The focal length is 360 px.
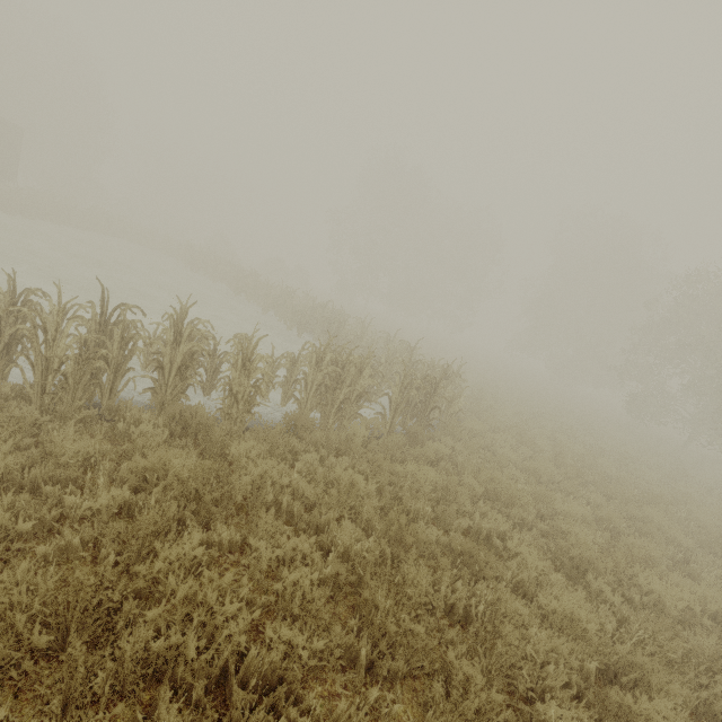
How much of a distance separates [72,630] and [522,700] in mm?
3959

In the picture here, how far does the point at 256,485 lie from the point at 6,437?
106 inches

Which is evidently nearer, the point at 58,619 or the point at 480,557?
the point at 58,619

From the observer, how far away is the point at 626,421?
27109 millimetres

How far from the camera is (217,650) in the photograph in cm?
286

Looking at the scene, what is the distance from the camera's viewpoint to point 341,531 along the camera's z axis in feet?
14.5

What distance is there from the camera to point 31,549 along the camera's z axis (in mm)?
3043

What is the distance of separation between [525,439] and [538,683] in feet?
27.3

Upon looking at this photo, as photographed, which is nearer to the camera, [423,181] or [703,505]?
[703,505]

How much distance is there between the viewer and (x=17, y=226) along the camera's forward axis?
852 inches

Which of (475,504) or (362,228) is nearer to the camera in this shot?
(475,504)

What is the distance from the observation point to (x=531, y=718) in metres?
3.28

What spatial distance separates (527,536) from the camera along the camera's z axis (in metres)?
5.85

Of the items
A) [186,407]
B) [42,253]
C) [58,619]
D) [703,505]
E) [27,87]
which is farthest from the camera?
[27,87]

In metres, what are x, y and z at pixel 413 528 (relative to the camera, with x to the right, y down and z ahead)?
(0.67, 2.15, 4.63)

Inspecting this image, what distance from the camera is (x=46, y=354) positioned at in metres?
4.87

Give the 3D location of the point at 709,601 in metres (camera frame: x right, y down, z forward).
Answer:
(5.20, 3.60, 5.40)

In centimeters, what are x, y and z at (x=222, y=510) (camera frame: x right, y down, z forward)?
(-171, 185, 448)

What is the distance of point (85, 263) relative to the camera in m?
18.2

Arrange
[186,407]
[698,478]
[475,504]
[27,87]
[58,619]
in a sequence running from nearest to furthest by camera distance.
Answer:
[58,619]
[186,407]
[475,504]
[698,478]
[27,87]

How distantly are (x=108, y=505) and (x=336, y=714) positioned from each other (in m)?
2.85
